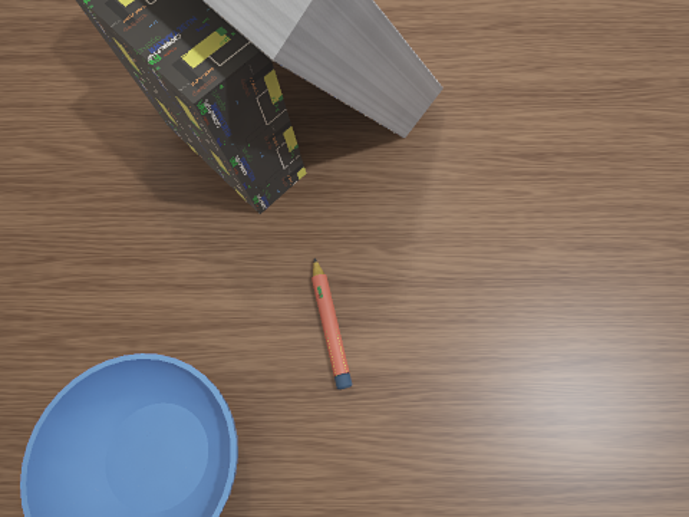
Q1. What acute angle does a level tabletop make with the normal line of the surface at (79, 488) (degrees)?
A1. 45

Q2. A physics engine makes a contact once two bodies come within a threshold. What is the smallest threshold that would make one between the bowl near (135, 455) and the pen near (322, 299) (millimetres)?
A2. 63

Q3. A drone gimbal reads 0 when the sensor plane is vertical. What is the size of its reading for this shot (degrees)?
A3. 72

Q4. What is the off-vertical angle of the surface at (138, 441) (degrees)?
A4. 90

